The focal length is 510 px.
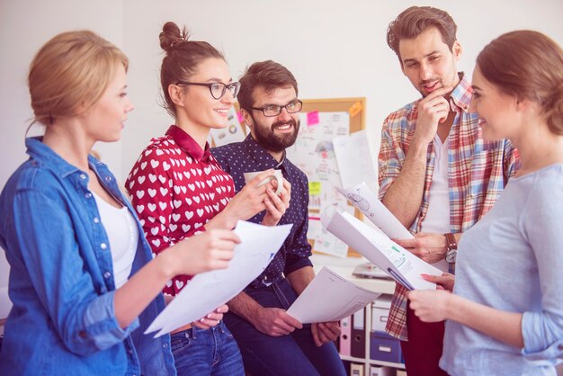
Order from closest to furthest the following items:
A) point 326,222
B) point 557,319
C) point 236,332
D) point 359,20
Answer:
point 557,319 < point 326,222 < point 236,332 < point 359,20

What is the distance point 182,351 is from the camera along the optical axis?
132 cm

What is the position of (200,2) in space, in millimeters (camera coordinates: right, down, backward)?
(-505, -1151, -3152)

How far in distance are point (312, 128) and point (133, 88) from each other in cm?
121

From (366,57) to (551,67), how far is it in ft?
6.28

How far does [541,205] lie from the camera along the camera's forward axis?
937 millimetres

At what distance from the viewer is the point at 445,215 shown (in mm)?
1521

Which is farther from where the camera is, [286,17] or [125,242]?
[286,17]

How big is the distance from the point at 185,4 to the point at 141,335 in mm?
2540

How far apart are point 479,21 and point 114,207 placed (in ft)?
7.46

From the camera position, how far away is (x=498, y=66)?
1048 millimetres

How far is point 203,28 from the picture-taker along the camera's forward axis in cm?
315

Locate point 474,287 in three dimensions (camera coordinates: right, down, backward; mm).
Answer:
(402, 207, -1061)

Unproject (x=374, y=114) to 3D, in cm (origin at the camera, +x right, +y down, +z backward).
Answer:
(52, -41, -286)

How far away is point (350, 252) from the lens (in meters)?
2.92

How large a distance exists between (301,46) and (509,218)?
218cm

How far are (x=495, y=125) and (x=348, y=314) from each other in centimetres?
89

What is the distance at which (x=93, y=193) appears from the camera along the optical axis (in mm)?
1029

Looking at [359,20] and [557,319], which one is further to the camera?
[359,20]

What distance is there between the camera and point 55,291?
0.87 meters

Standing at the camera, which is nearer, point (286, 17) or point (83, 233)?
point (83, 233)

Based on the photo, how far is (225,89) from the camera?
1.56m

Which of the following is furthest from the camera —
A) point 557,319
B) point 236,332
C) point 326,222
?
point 236,332
